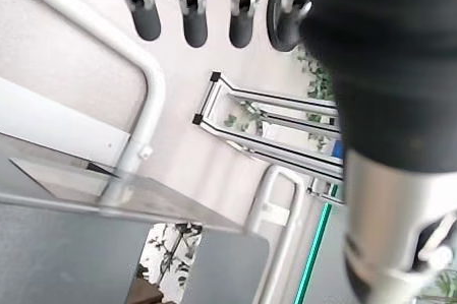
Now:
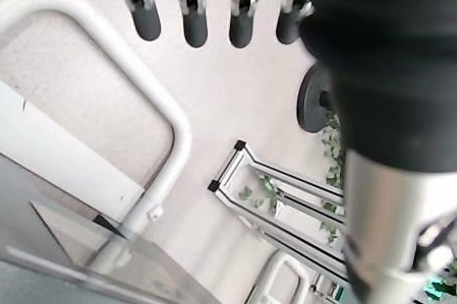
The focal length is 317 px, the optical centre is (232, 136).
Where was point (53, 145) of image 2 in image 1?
[26, 109]
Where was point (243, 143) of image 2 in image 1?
[218, 74]
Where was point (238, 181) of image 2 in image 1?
[221, 110]
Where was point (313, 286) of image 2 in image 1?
[309, 188]
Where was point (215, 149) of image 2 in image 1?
[191, 85]
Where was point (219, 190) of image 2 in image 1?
[203, 122]
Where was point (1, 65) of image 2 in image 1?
out of view
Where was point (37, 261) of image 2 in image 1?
[22, 200]
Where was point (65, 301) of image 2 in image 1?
[57, 226]
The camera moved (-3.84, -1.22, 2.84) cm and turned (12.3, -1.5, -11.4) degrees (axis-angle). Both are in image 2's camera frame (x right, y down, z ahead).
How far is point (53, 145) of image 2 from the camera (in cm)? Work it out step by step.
Match in image 1: (26, 109)
Lens distortion: small
With the camera's turn undone = (26, 109) rotated by (-12.3, 1.5, 11.4) degrees = (42, 138)
Parallax in x = 42 − 53 = -11 px
Pixels from centre = 42 − 232 = -190 px
Depth = (focal length × move right − pixels from centre × move ahead) / parallax = (317 × (-3.84) − (-190) × 2.84) / (-11) = (-1217.28 − (-539.6)) / (-11) = -677.68 / (-11) = 61.6 cm
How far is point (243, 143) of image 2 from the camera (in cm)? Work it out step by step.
Match in image 1: (218, 74)
Lens distortion: small
With the camera's turn undone = (218, 74) rotated by (-12.3, 1.5, 11.4) degrees = (232, 142)
Parallax in x = 232 − 243 = -11 px
Pixels from centre = 232 − 232 = 0 px
Depth = (focal length × move right − pixels from centre × move ahead) / parallax = (317 × (-3.84) − 0 × 2.84) / (-11) = (-1217.28 − 0) / (-11) = -1217.28 / (-11) = 110.7 cm
